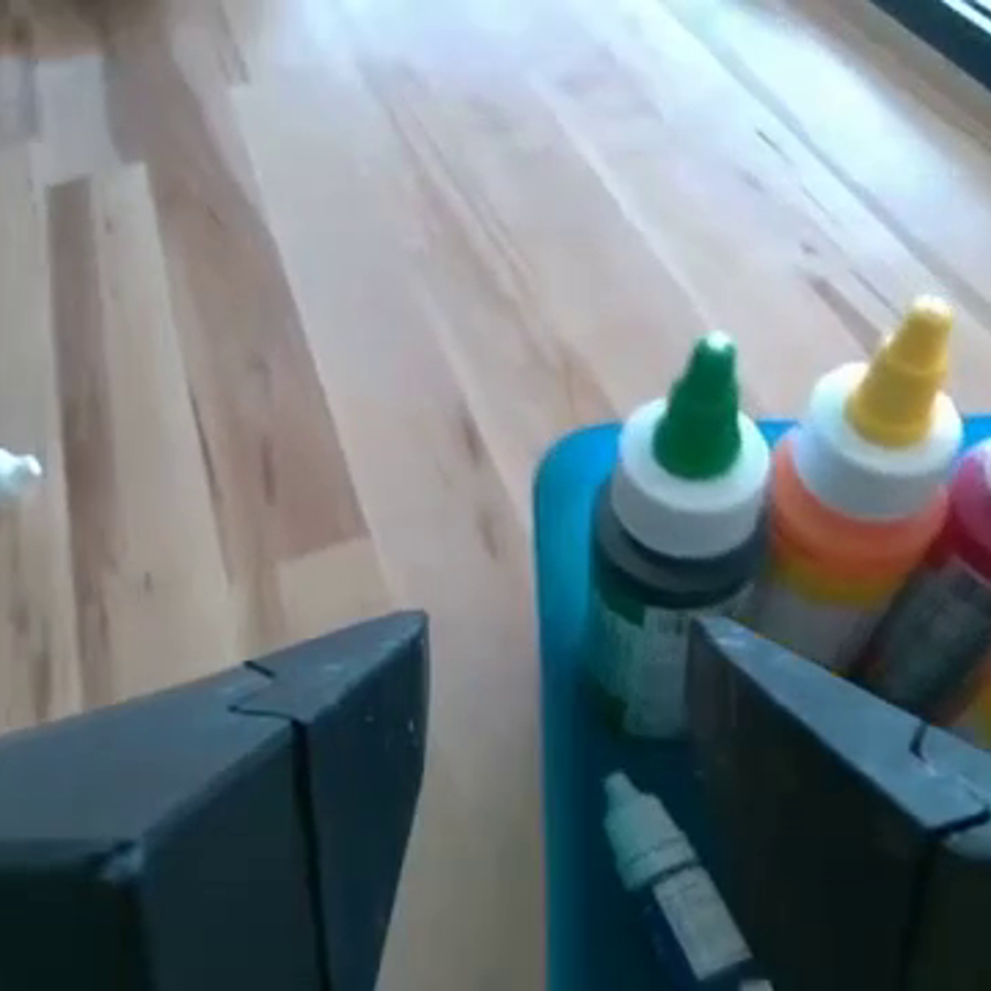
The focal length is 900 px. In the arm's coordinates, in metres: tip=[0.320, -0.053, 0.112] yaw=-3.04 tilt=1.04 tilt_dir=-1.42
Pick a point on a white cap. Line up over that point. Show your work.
White cap: pixel (648, 840)
Spot straight below the gripper: (583, 917)
Offset right in the picture ≈ 0.015 m
Offset up in the picture ≈ 0.010 m
Picture right, in the arm's axes = (cos(yaw), sin(yaw)) = (cos(-3.04), sin(-3.04)) = (-0.995, -0.101)
Picture up, in the arm's axes = (-sin(yaw), cos(yaw)) = (0.101, -0.995)
Move = offset right × picture right + offset up × picture up = 0.015 × (-0.995, -0.101) + 0.010 × (0.101, -0.995) = (-0.014, -0.011) m
Goal = tip + move = (0.320, -0.053) + (-0.014, -0.011) = (0.306, -0.064) m
Length of the move = √((-0.014)² + (-0.011)²) = 0.018 m
Lined up before moving (within 0.02 m)? 0.018 < 0.02, so yes
